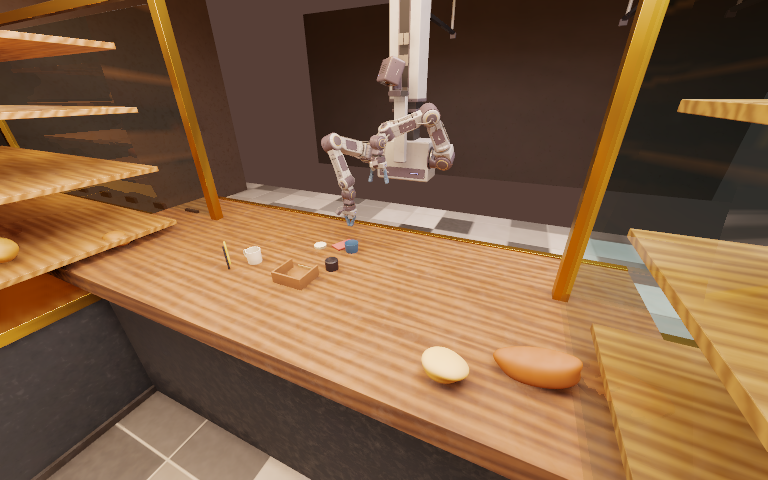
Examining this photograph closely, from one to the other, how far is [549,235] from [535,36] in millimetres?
3837

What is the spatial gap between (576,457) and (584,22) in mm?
6629

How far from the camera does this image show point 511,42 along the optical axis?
17.948 ft

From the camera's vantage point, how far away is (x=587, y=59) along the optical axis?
16.860 ft

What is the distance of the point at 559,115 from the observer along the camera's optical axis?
5627 millimetres

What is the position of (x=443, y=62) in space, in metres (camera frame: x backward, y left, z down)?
(-6.055, -1.222, -3.645)

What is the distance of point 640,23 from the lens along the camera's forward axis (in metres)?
0.850

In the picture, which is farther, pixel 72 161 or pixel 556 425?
pixel 72 161

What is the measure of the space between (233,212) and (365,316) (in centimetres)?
161.4

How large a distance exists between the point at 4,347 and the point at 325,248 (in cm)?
147.8

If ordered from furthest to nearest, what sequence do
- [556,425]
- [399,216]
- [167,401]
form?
[399,216]
[167,401]
[556,425]

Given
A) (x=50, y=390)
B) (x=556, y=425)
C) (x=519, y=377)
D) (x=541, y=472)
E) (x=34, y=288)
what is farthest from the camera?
(x=34, y=288)

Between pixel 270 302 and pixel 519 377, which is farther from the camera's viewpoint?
pixel 270 302

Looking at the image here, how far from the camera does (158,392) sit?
1958 mm

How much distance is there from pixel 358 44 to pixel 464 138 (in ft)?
10.402

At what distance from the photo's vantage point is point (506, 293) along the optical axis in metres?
1.335

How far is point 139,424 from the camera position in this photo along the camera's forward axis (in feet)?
5.803

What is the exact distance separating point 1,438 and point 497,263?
2.503m

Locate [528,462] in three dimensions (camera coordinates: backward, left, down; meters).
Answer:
(-0.727, -0.356, 0.549)

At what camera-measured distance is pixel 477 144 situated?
643.3 cm

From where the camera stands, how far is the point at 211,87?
5.027 meters

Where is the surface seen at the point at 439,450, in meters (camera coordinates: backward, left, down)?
(-0.955, -0.180, 0.682)

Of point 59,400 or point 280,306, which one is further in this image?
point 59,400
